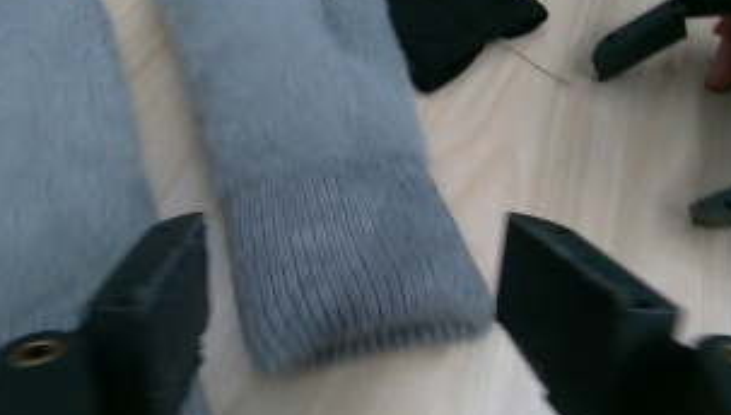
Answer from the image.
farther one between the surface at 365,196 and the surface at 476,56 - the surface at 476,56
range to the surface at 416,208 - 18.7 cm
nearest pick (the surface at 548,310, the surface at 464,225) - the surface at 548,310
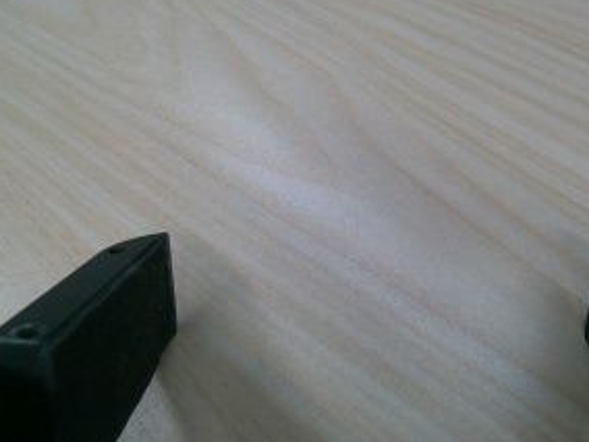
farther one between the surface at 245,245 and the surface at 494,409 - the surface at 245,245
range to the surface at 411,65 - 13.4 cm
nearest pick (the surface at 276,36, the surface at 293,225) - the surface at 293,225
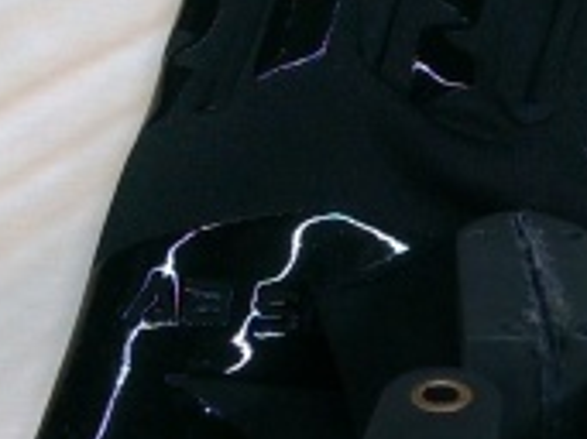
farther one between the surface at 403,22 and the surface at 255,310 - the surface at 403,22
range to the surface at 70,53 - 15.0 cm
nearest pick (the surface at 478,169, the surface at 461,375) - the surface at 461,375
